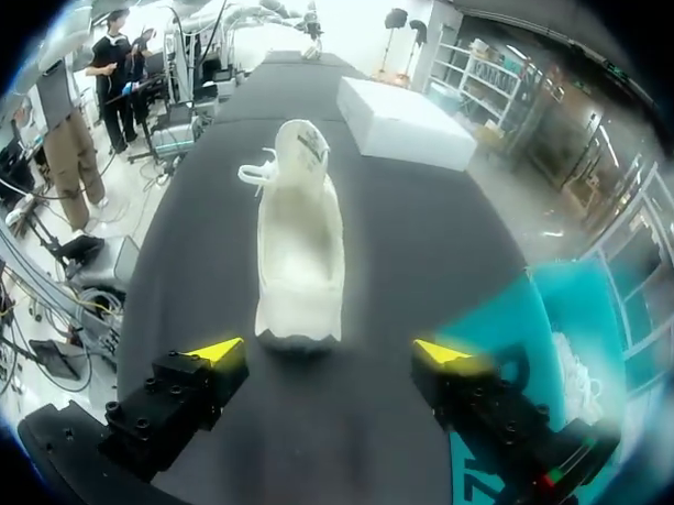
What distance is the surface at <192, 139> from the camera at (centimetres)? Around 144.9 centimetres
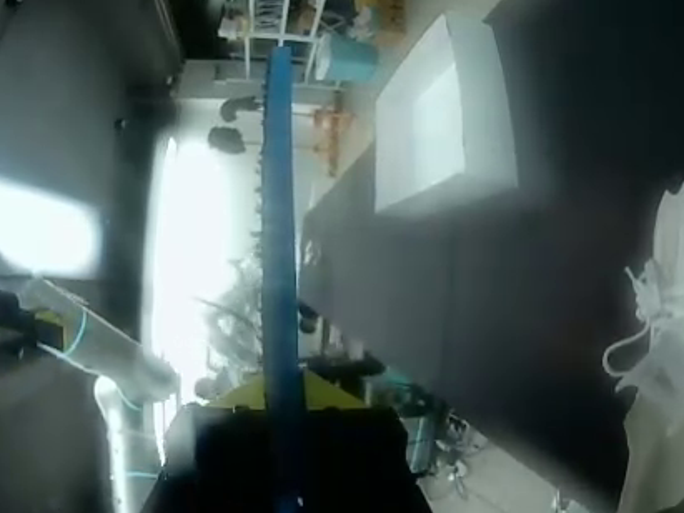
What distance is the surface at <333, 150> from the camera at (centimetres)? Around 476.1 centimetres
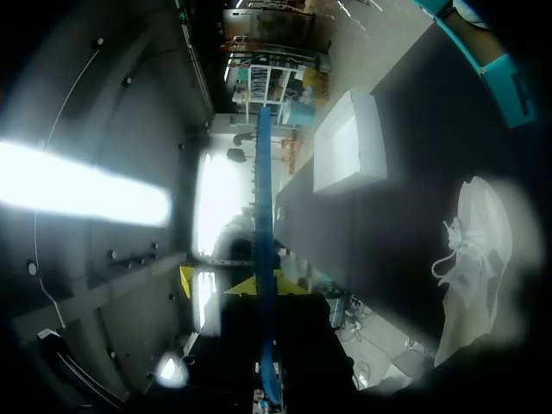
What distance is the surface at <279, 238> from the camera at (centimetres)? Around 233.1 centimetres
